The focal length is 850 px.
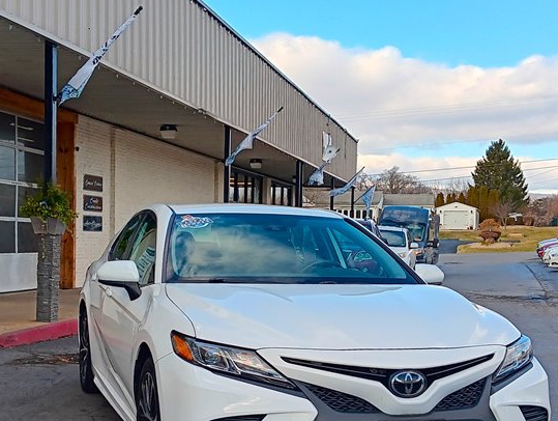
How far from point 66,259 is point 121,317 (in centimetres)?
1271

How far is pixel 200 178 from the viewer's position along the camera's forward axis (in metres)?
25.9

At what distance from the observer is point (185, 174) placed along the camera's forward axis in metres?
24.5

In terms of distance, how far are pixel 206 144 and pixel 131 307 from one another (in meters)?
18.1

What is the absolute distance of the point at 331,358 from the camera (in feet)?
12.2

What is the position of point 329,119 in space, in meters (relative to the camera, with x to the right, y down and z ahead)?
(1.83, -3.25, 30.71)

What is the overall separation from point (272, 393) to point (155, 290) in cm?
133

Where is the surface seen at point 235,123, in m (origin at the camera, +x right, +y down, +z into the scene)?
(-0.95, -1.89, 18.90)

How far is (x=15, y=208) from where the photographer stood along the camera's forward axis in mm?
15792

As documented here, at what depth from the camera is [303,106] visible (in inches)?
1033

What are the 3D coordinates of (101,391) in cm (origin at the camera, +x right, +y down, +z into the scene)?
(-126, 129, 609)

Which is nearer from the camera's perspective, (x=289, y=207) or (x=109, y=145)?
(x=289, y=207)

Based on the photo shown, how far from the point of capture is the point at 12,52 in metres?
12.1

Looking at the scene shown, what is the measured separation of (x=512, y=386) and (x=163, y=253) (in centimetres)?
225

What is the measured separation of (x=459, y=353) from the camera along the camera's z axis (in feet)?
12.7

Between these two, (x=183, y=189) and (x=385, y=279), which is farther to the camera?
(x=183, y=189)

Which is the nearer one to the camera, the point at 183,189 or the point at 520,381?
the point at 520,381

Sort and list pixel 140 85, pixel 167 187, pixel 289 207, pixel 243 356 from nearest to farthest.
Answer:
pixel 243 356
pixel 289 207
pixel 140 85
pixel 167 187

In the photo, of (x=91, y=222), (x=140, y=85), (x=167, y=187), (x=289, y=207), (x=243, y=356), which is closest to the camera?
(x=243, y=356)

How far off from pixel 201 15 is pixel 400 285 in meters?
12.8

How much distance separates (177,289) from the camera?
4.65 metres

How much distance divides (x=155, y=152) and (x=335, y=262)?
16933mm

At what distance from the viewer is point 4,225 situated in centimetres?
1538
